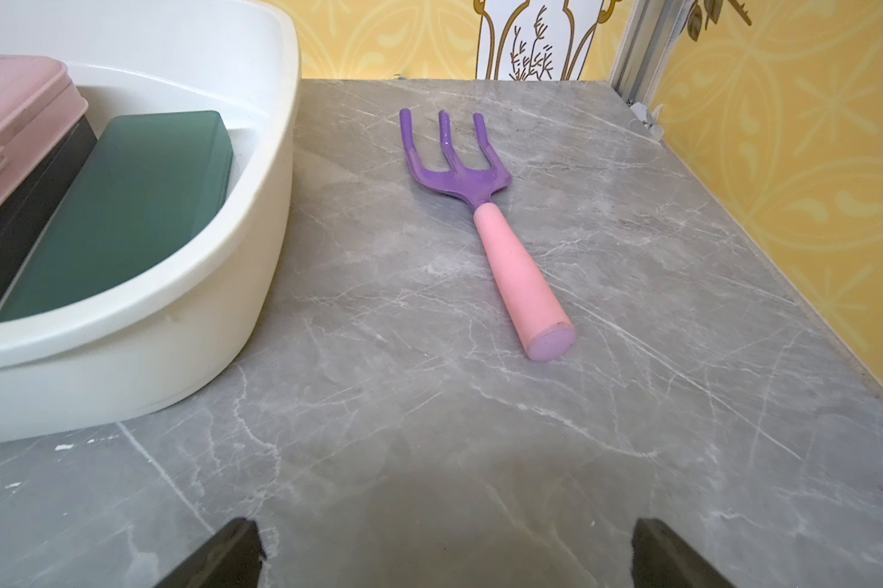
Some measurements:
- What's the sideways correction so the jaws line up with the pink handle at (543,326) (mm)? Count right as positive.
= 50
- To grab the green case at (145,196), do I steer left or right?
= left
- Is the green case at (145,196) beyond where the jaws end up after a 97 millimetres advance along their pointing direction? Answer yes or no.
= yes
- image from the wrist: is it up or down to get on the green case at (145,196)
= up
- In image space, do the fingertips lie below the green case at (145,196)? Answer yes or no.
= yes
